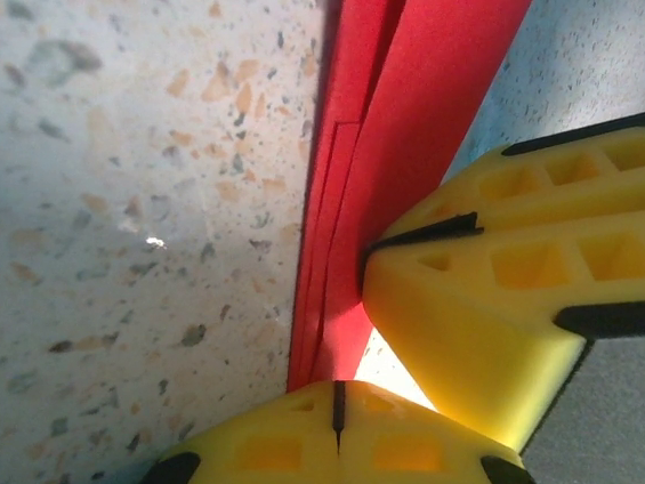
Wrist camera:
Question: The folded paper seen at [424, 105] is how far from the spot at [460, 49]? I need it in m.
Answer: 0.013

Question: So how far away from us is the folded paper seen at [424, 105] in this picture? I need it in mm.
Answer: 79

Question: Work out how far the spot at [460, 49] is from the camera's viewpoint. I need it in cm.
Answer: 8.0

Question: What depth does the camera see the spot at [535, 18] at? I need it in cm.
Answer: 11.4

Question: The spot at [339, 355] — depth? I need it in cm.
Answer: 9.3

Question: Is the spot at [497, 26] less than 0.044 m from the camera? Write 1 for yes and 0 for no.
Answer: 0

